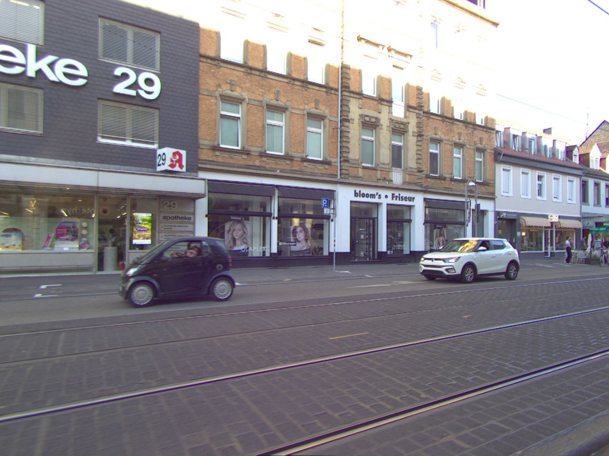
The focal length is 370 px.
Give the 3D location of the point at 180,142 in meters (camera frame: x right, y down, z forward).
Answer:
(-5.20, -3.45, 15.64)

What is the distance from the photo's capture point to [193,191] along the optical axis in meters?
14.4

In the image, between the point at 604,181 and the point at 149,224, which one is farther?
the point at 604,181

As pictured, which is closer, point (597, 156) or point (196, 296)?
point (196, 296)

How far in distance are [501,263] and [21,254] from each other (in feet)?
56.8

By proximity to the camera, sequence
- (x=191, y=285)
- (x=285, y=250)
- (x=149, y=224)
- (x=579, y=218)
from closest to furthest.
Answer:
(x=191, y=285), (x=149, y=224), (x=285, y=250), (x=579, y=218)

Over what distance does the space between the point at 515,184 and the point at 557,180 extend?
6223mm

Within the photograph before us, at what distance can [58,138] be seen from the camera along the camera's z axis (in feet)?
44.0

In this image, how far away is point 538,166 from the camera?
30332 millimetres

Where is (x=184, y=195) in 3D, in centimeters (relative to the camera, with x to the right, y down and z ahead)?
(-508, -131, 1578)

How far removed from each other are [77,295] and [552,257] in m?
29.1

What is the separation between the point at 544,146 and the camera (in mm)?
32534

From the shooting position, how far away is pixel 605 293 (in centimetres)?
929

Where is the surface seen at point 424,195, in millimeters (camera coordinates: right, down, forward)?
(7357, -1890, 23155)

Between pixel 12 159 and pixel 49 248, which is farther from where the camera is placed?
pixel 49 248

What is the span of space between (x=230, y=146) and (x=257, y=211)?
10.2 ft

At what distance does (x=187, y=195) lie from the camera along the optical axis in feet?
51.9

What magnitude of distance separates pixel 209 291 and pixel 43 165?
7.58m

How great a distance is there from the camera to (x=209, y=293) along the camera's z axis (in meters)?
9.64

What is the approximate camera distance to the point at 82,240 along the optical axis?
1391 cm

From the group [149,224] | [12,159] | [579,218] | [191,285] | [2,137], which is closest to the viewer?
[191,285]

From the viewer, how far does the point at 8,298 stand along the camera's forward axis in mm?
9117

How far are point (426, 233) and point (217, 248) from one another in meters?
19.3
